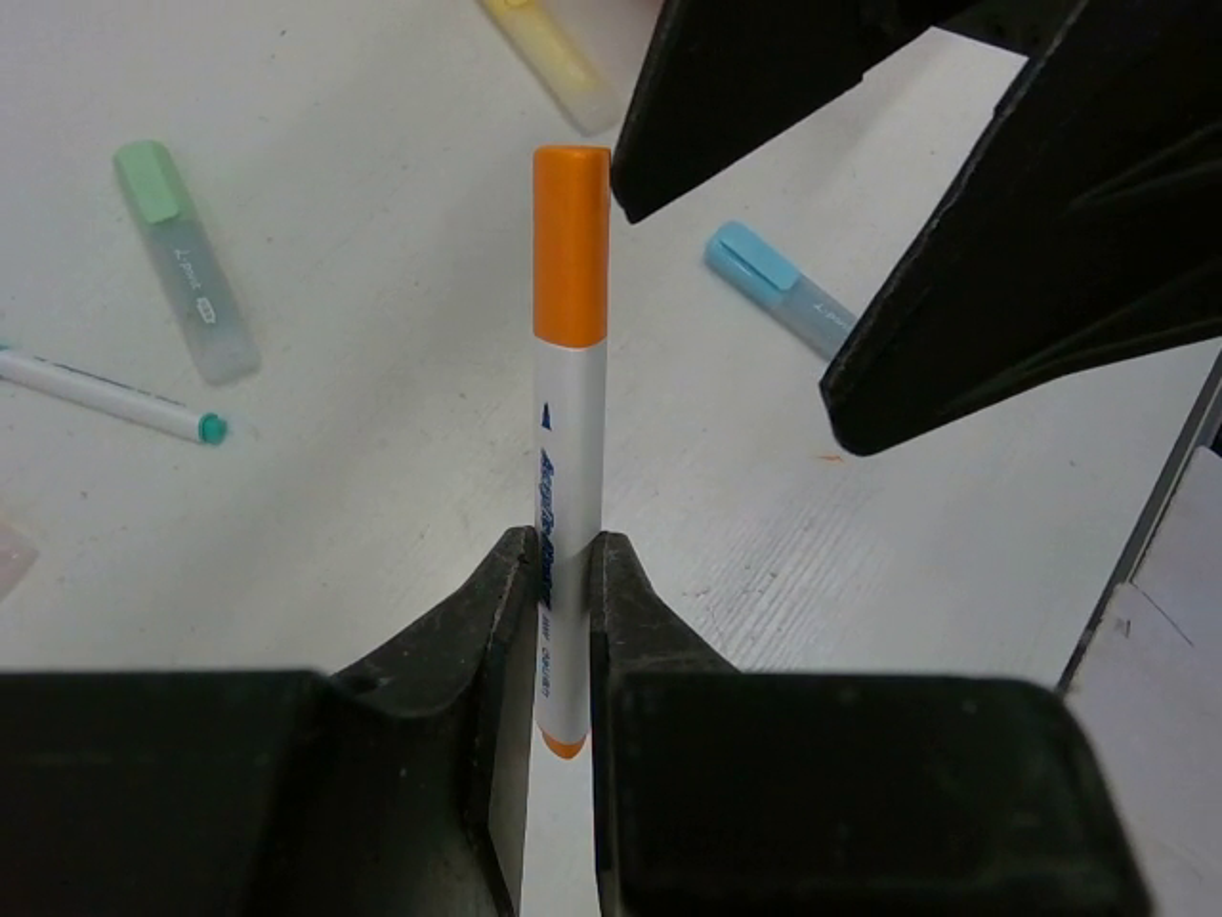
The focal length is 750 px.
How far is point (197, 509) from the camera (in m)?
0.305
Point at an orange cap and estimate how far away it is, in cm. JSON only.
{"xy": [571, 249], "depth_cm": 11.7}
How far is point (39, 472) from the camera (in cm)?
30.0
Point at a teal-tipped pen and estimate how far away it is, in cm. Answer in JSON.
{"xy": [105, 392], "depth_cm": 30.6}
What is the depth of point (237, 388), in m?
0.321
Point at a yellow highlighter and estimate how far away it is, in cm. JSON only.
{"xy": [545, 48], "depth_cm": 37.7}
